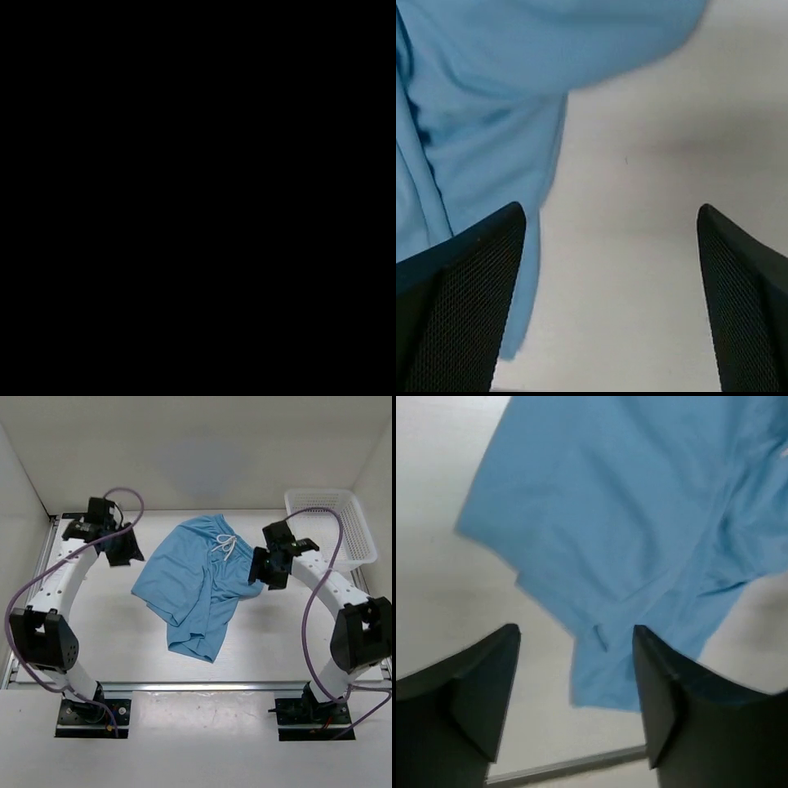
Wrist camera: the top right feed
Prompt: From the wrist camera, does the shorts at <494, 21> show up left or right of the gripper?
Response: Left for the shorts at <494, 21>.

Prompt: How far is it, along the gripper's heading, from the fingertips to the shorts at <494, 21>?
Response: That'd be 4.8 inches.

